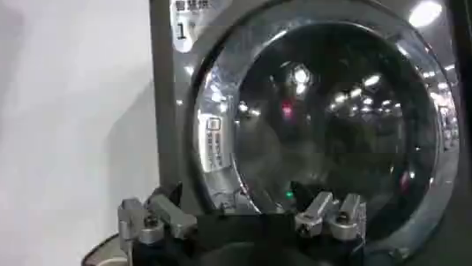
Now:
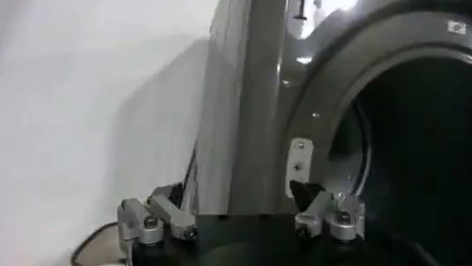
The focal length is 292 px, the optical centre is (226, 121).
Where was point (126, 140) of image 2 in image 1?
[121, 162]
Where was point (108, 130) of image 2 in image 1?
[104, 156]
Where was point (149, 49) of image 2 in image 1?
[125, 80]
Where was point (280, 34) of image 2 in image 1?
[172, 52]
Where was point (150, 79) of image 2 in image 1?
[131, 106]
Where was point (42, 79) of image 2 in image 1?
[42, 125]
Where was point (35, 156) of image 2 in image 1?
[48, 191]
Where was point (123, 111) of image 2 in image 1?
[114, 138]
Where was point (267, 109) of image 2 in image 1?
[173, 106]
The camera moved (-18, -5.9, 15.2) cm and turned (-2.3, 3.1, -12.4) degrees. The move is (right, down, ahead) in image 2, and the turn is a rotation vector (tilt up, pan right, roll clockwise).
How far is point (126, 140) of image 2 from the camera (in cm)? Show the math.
Same point in image 1: (121, 162)
Lens distortion: small
With the camera's turn undone = (121, 162) rotated by (2.3, -3.1, 12.4) degrees = (98, 125)
Disparity in x = 98 - 126 = -28 px
Pixels from centre = 98 - 226 = -128 px
Depth = (focal length * move right - pixels from centre * move ahead) / disparity = (292 * (-18) - (-128) * 15.2) / (-28) = (-5256 - (-1945.6)) / (-28) = -3310.4 / (-28) = 118.2 cm
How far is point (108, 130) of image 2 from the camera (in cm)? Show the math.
Same point in image 1: (104, 156)
Lens distortion: small
With the camera's turn undone = (104, 156) rotated by (2.3, -3.1, 12.4) degrees = (82, 116)
Disparity in x = 82 - 108 = -26 px
Pixels from centre = 82 - 226 = -144 px
Depth = (focal length * move right - pixels from centre * move ahead) / disparity = (292 * (-18) - (-144) * 15.2) / (-26) = (-5256 - (-2188.8)) / (-26) = -3067.2 / (-26) = 118.0 cm
